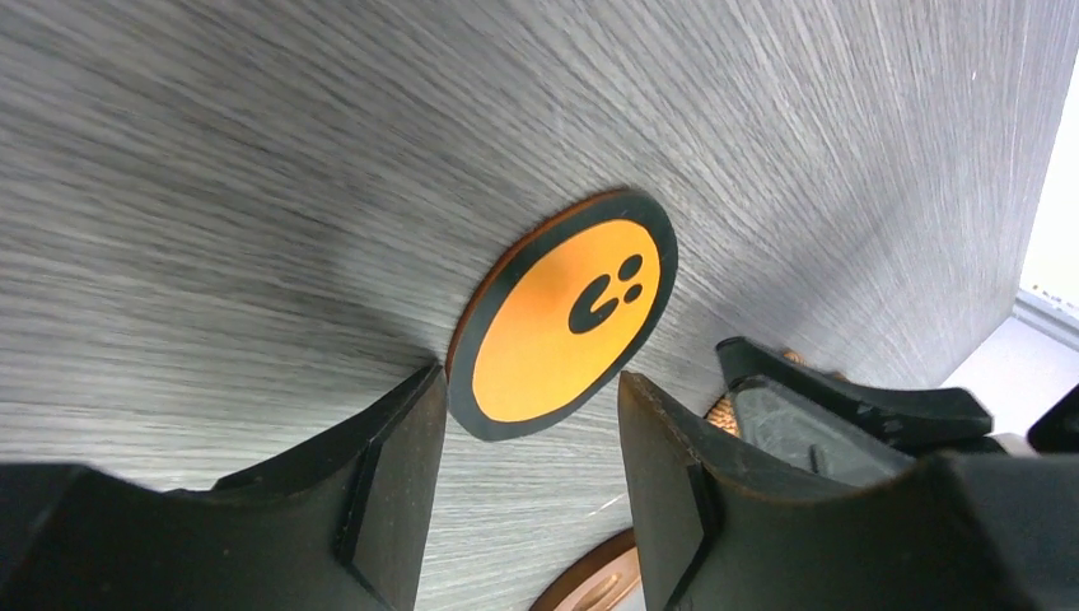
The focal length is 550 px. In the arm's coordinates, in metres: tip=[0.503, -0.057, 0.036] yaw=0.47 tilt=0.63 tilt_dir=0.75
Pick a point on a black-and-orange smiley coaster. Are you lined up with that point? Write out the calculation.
Black-and-orange smiley coaster: at (568, 304)
Spot straight below the gripper: (504, 349)
Offset right in the picture ≈ 0.022 m
Offset up in the picture ≈ 0.008 m
Picture right, in the arm's axes = (cos(yaw), sin(yaw)) = (cos(0.47), sin(0.47)) = (0.892, 0.453)
Picture up, in the arm's axes = (-sin(yaw), cos(yaw)) = (-0.453, 0.892)
Move = offset right × picture right + offset up × picture up = 0.022 × (0.892, 0.453) + 0.008 × (-0.453, 0.892) = (0.016, 0.017) m
Target = tip + move = (0.503, -0.057) + (0.016, 0.017) = (0.519, -0.040) m
Distance to move = √(0.016² + 0.017²) = 0.023 m
Lined up (within 0.02 m)? 0.023 ≥ 0.02, so no
